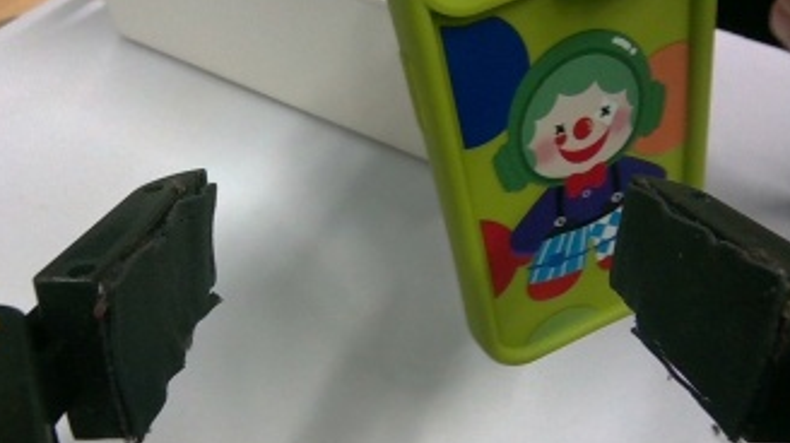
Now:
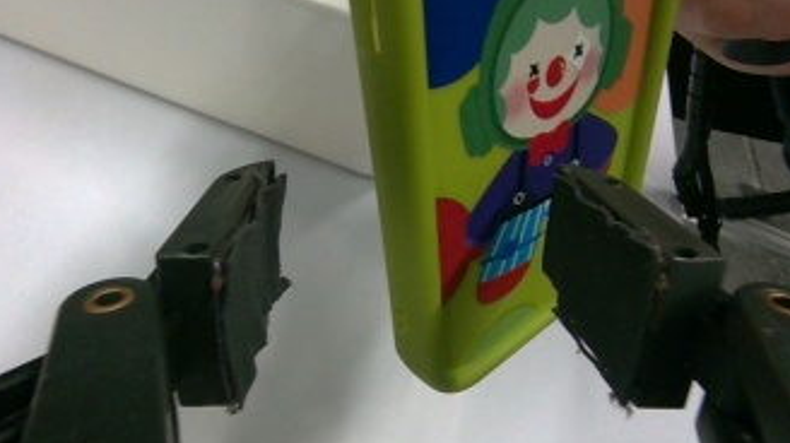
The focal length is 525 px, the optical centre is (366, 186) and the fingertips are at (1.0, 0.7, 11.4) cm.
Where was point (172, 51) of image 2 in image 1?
[290, 60]
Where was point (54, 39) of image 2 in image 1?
[191, 50]
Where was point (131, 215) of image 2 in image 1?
[234, 205]
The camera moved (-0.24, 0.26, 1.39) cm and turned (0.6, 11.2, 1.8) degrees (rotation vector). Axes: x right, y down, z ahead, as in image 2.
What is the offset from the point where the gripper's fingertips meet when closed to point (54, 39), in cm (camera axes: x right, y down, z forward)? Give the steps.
In image 1: (191, 50)
Lens distortion: small
Corrected for the turn = (191, 50) rotated by (-0.6, -11.2, -1.8) degrees = (63, 51)
Shift in y = 51 - 39 = 12 px
Pixels from centre = 51 - 186 = -135 px
Depth = (focal length * move down - pixels from centre * move ahead) / shift = (525 * 0.26 - (-135) * 1.39) / 12 = (136.5 - (-187.65)) / 12 = 324.15 / 12 = 27.0 cm
Right of the camera ≈ -16.2 cm
Down from the camera ≈ -7.6 cm
Offset = (right, down, depth) - fingertips = (-16.2, -7.6, 27.0) - (1.0, 0.7, 11.4) = (-17.2, -8.3, 15.6) cm
Between the fingers? no
